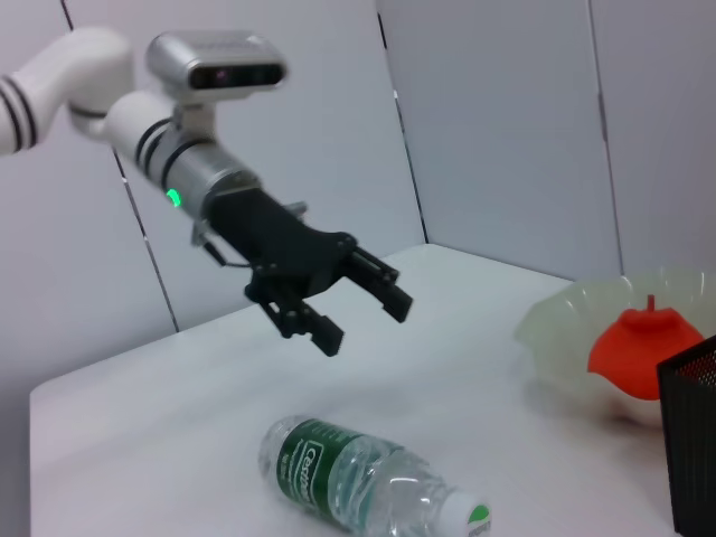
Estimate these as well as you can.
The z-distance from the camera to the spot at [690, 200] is 24 in.
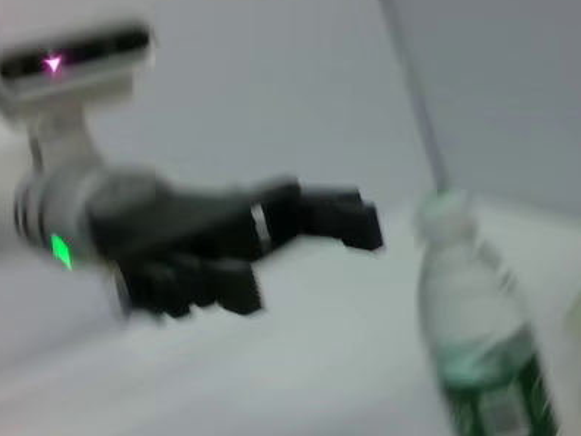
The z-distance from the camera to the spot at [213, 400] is 29 in.
